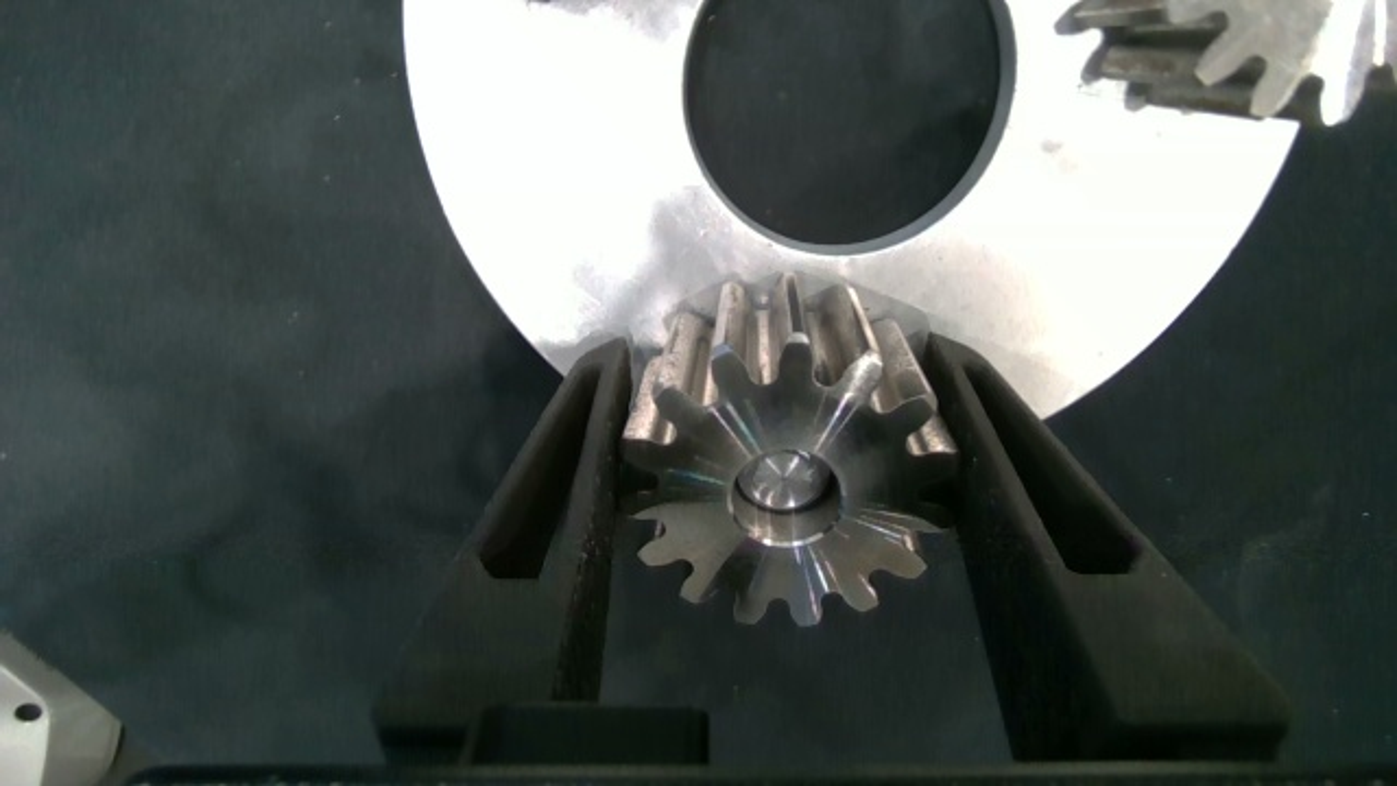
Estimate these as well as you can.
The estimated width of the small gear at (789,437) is 4.3cm.
